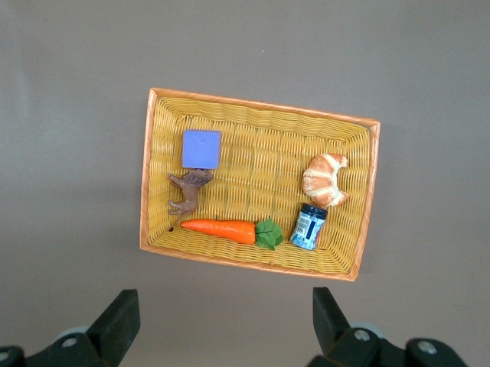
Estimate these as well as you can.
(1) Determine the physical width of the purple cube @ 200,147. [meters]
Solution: About 0.063 meters.
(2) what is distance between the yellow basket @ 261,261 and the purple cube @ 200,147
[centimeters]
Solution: approx 22.6 centimeters
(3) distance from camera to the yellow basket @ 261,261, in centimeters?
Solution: 53.1 centimeters, roughly.
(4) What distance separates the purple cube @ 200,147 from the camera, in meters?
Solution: About 0.497 meters.
